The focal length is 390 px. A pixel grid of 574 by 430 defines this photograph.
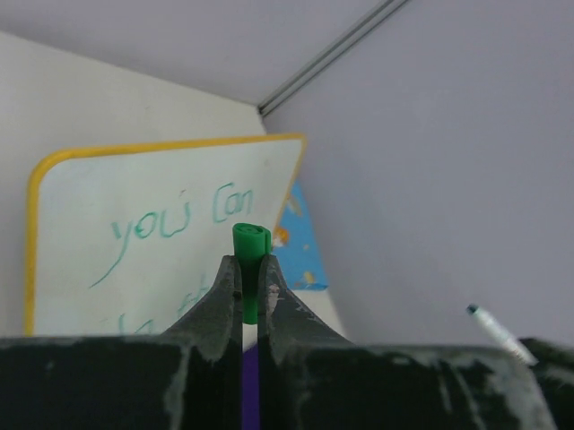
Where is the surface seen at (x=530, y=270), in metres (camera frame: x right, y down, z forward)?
(0.408, 0.093, 0.680)

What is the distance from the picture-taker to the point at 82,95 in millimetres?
567

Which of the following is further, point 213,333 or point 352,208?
point 352,208

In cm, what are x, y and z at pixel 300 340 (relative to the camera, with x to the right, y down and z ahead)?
(0.2, 2.4, 7.5)

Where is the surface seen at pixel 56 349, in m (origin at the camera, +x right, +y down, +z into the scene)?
(-0.020, 0.012, 0.032)

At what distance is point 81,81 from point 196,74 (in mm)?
254

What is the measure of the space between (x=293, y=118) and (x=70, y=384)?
95.9 cm

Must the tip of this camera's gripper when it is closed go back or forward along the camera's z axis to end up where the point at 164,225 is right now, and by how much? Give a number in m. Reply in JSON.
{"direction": "forward", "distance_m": 0.203}

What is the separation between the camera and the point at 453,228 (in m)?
0.751

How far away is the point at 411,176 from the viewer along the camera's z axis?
79.3 cm

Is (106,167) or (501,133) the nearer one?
(106,167)

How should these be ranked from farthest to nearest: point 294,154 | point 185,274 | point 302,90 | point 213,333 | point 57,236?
point 302,90 → point 294,154 → point 185,274 → point 57,236 → point 213,333

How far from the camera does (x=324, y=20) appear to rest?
0.776m

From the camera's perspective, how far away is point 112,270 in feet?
1.056

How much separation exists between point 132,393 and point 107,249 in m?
0.306

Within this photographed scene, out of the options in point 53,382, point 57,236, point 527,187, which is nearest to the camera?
point 53,382

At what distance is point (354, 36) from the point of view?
2.751 feet

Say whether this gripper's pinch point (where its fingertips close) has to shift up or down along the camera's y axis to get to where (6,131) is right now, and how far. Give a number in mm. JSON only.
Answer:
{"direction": "up", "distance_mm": 124}

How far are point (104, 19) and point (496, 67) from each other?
25.80 inches

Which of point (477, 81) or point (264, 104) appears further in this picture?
point (264, 104)

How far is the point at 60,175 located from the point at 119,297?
14.8 centimetres

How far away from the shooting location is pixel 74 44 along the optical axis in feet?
1.937

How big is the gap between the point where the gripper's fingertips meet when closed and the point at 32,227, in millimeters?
179

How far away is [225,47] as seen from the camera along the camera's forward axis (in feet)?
2.428

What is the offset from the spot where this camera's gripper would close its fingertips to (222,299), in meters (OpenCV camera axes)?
(-0.003, 0.003, -0.051)

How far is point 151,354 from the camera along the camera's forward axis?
33mm

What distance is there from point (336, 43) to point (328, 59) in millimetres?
37
